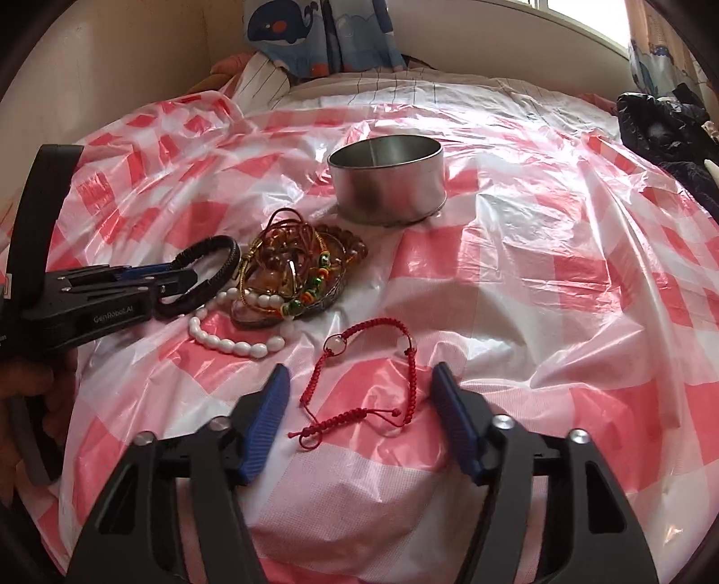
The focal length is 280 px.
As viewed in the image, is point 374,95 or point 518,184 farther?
point 374,95

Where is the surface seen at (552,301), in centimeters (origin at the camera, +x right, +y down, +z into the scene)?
(11.5, 0.0, 13.8)

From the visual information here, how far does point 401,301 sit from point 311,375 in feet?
0.209

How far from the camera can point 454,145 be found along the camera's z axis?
0.297 m

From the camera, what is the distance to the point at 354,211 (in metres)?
0.214

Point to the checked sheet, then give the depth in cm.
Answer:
(539, 279), 14.9 cm

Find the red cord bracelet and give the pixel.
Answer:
(366, 375)

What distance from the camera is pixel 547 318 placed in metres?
0.132

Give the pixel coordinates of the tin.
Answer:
[387, 184]

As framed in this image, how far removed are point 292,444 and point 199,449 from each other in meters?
0.039

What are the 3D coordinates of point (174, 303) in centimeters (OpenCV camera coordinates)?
(-12.7, 0.1, 15.7)

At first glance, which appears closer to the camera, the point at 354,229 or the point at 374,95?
the point at 354,229

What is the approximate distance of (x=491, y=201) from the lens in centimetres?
19.8

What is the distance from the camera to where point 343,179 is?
0.642ft

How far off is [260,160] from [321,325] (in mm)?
242

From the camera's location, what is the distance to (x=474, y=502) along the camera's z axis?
0.073 metres

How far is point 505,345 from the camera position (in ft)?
0.418

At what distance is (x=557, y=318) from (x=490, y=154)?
0.778 feet

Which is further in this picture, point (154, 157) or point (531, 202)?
point (154, 157)

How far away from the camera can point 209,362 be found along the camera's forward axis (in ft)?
0.428
